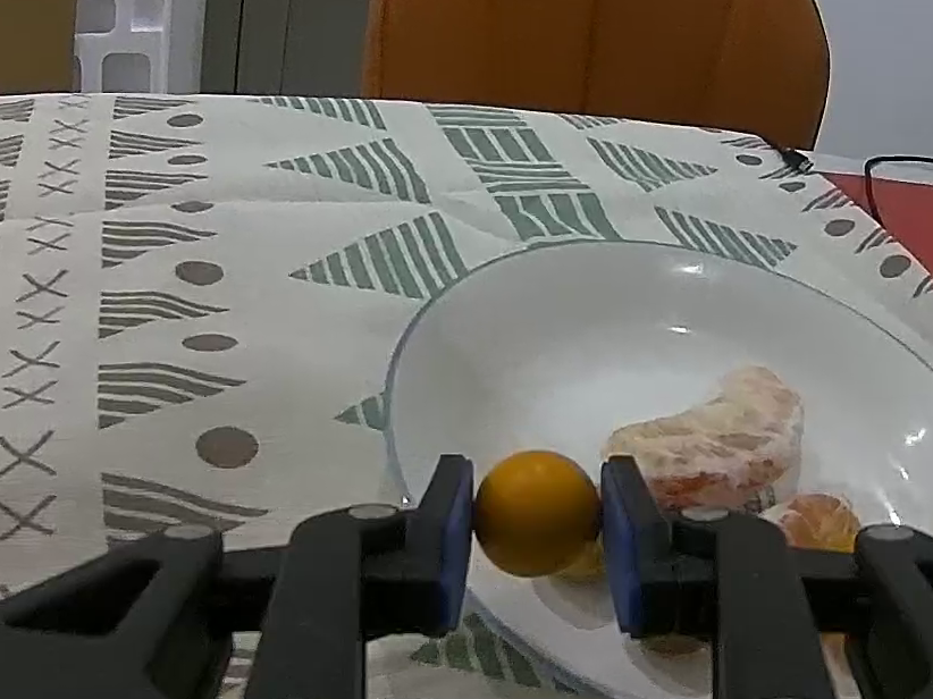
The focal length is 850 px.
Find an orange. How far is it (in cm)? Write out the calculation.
Location: (534, 503)
Opposite edges: (537, 451), (537, 575)
Size in pixels = 575 - 451 = 124 px
Actual size ≈ 2.0 cm
Depth = focal length * actual size / size in pixels = 850 * 2.0 / 124 = 13.7 cm
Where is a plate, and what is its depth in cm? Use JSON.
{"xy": [552, 344], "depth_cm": 29.7}
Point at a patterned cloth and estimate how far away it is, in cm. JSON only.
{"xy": [23, 334], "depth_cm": 25.9}
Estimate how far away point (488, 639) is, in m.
0.21
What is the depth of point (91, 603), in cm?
7.8
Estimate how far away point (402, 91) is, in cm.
64.1
